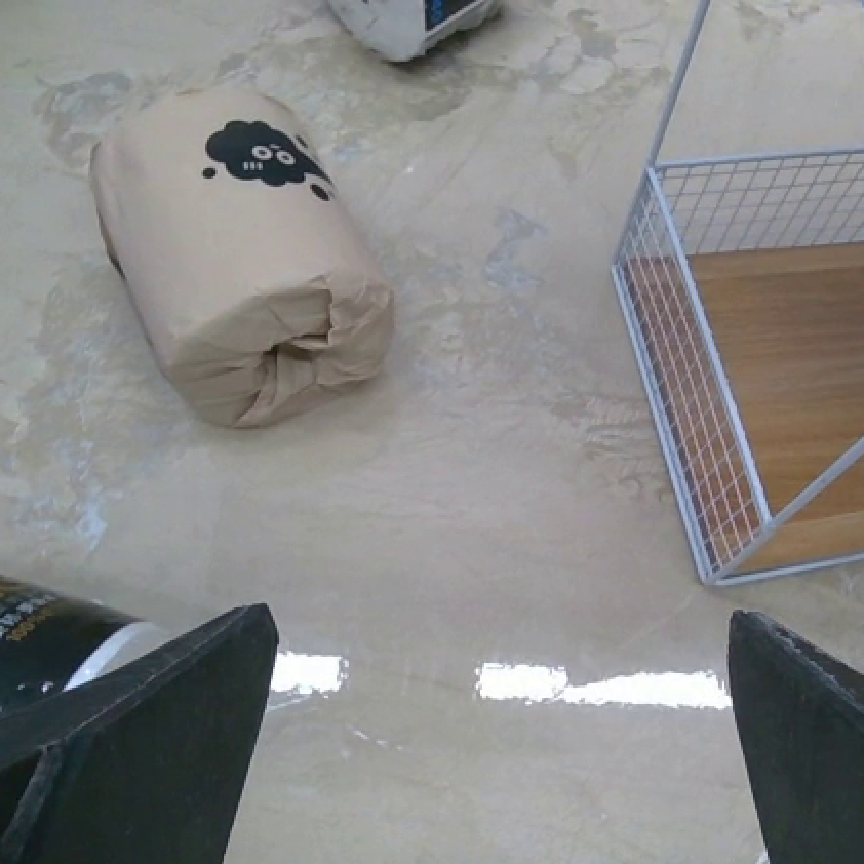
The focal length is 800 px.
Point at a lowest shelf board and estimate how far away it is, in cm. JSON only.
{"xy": [828, 333], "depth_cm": 45.8}
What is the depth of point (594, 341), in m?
0.448
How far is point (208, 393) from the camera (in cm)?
35.6
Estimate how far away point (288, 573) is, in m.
0.377
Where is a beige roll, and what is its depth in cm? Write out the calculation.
Location: (263, 298)
Edge pixels: (133, 302), (340, 202)
Apparent size = sqrt((340 - 133)**2 + (302 - 202)**2) = 230 px
Actual size ~ 9.9 cm
Depth = focal length * actual size / apparent size = 800 * 9.9 / 230 = 34.4 cm
